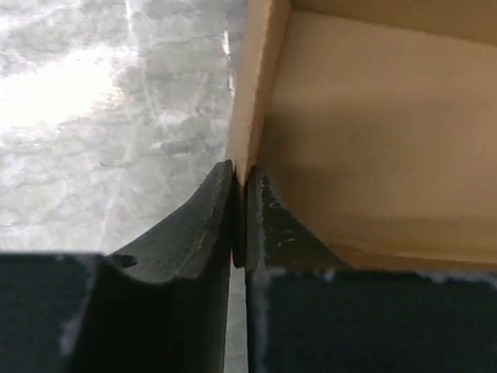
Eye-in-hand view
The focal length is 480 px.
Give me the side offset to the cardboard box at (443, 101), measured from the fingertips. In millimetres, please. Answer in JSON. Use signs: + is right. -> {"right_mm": 81}
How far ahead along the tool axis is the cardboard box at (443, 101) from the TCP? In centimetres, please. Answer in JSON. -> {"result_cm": 5.3}
